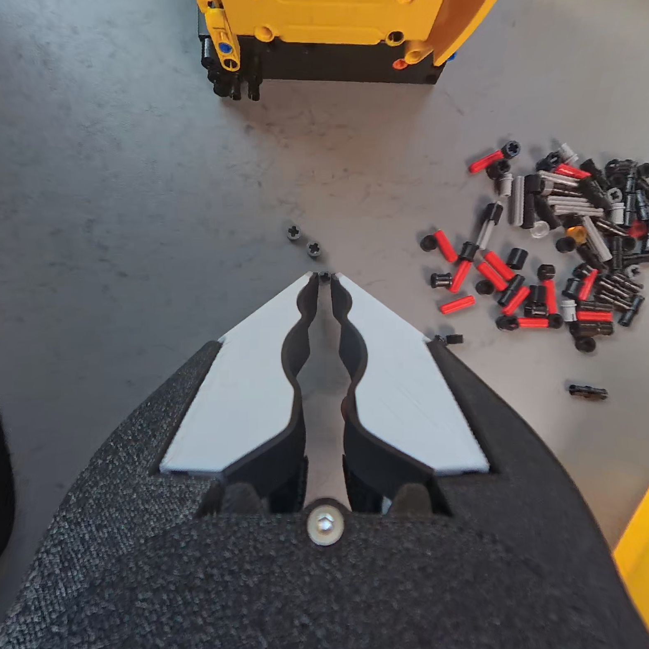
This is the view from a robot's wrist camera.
Can you measure pixel (x=420, y=470) to pixel (x=301, y=490), in cm?

10.9 centimeters

What's the camera's distance to pixel (x=420, y=470), in cm?

6.5 centimeters

Could you estimate how much farther pixel (x=318, y=493) is from the camera than pixel (x=215, y=422), in cm?

8.6 centimeters

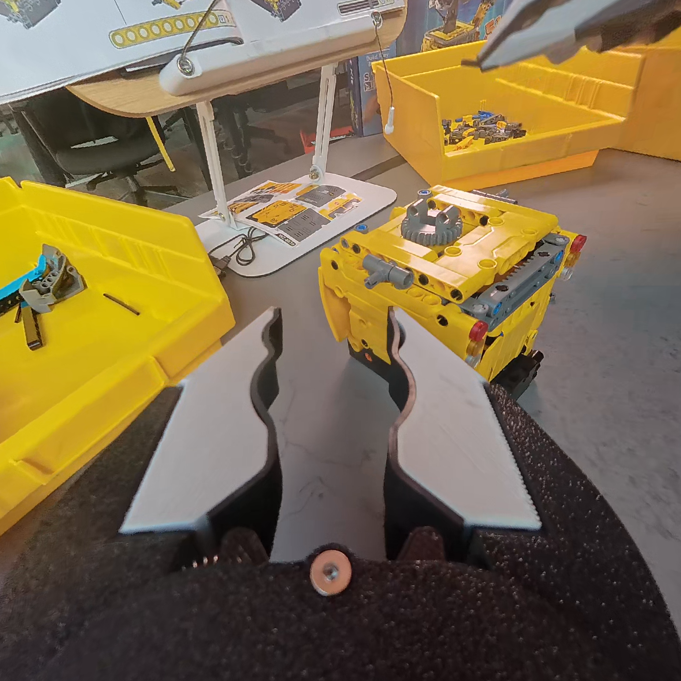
Can you measure pixel (x=423, y=509) to pixel (x=140, y=307), in cm?

33.5 centimeters

What's the camera's distance to pixel (x=202, y=488), in cm?

6.7 centimeters

Could you estimate how much farther pixel (x=47, y=146) is from the camera than pixel (x=511, y=123), in cm?

129.1 centimeters

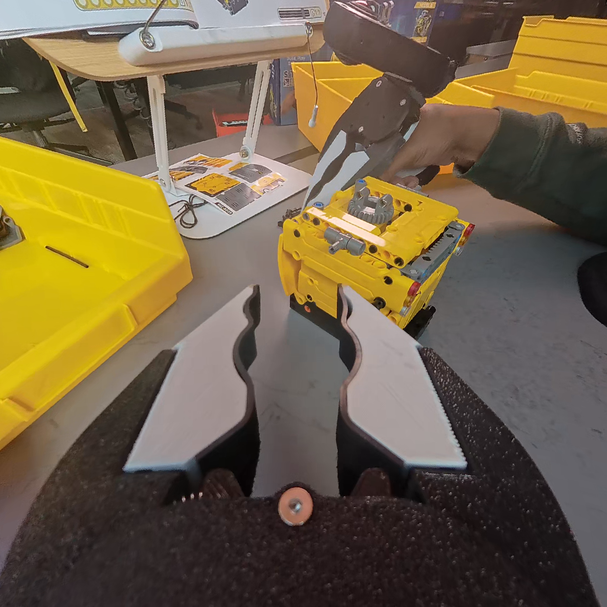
Can you measure pixel (x=88, y=147) to pixel (x=114, y=339), in cm?

274.7 centimeters

What's the camera's distance to pixel (x=88, y=147), in cm?

223.9 centimeters

Could you estimate how much farther pixel (x=514, y=335) is from the camera than pixel (x=114, y=339), in cm?

5.6 centimeters

